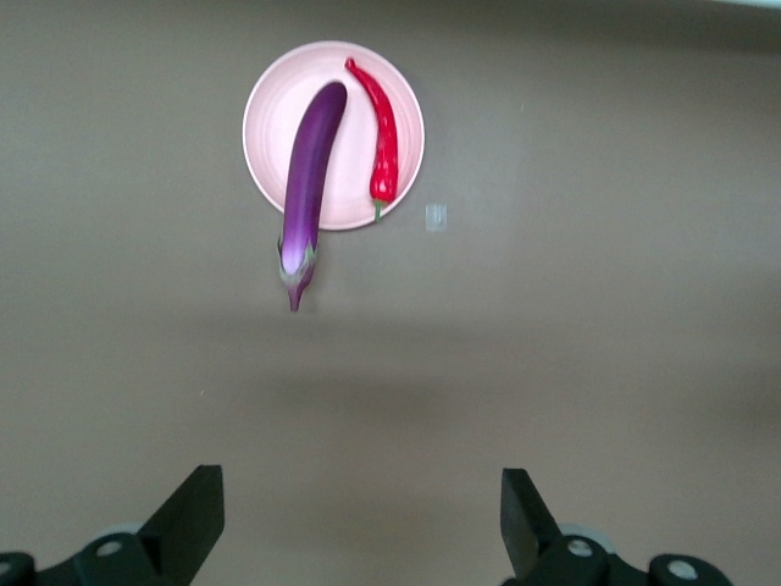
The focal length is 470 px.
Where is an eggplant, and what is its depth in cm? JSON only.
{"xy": [321, 121], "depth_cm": 49.5}
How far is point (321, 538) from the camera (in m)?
0.60
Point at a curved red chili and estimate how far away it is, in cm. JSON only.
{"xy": [383, 186], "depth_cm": 51.8}
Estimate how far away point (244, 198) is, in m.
0.54
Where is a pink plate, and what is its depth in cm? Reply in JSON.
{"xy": [283, 92], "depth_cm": 52.1}
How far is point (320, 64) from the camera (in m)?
0.52
